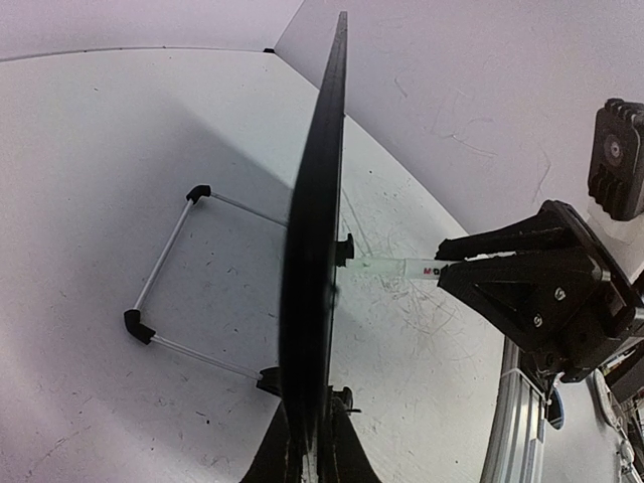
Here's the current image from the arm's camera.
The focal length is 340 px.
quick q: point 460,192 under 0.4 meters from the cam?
No

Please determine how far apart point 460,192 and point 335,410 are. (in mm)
640

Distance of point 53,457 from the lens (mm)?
122

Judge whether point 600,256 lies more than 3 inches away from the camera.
Yes

